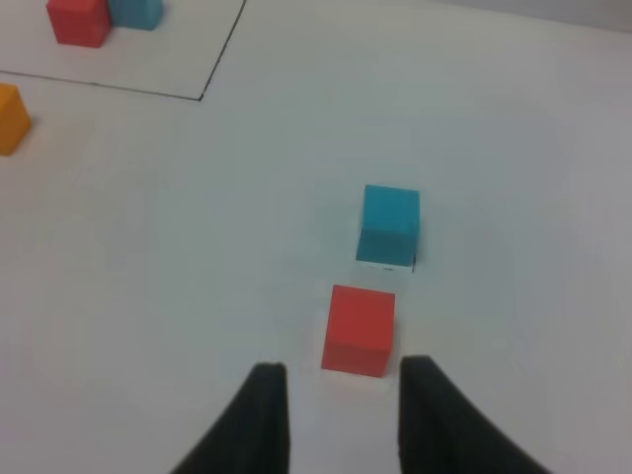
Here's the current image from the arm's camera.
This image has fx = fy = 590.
### fingertips to the orange block @ 16,116 under 55 centimeters?
Yep

### Can you tell me the distance from the gripper's fingers to the red block @ 358,340?
Roughly 22.5 centimeters

### Left or right: which way must the jaws travel to line up with the blue block @ 391,226?
Right

### How much more forward travel do the fingers need to be level with the blue block @ 391,226?
Roughly 27.4 centimeters

